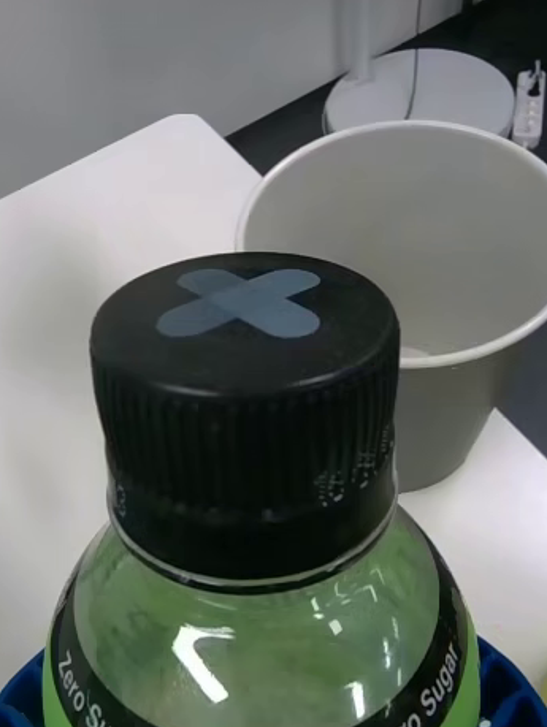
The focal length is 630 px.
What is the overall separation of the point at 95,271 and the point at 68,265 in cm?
3.8

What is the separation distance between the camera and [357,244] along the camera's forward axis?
0.521m

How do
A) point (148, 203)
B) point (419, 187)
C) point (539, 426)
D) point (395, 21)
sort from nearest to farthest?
point (419, 187) < point (148, 203) < point (539, 426) < point (395, 21)

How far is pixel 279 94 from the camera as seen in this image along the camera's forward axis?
206.6 cm

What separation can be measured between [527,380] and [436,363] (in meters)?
1.164

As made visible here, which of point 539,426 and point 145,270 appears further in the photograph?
point 539,426

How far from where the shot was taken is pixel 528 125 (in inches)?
73.49

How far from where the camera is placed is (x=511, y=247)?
45.7 cm

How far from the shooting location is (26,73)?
5.043 ft

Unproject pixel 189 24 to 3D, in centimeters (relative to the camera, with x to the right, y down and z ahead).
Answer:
(-22.3, -89.3, 172.2)

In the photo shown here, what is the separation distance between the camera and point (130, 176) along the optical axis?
825 mm

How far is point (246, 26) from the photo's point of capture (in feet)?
6.009

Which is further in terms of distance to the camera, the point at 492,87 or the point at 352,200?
the point at 492,87

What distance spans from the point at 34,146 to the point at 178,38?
18.88 inches

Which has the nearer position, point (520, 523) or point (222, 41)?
point (520, 523)

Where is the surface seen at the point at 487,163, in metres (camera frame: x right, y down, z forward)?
(0.147, -0.136, 0.442)

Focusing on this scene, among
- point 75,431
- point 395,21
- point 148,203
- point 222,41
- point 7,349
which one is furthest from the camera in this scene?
point 395,21

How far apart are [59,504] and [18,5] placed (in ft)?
4.323

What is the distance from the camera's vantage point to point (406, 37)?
7.358 ft

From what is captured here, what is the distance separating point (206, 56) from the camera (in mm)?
1819

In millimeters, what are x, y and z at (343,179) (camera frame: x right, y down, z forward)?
(51, -134, 471)

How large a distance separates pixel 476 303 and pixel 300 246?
15.8 centimetres

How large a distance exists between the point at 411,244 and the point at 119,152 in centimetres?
49.7
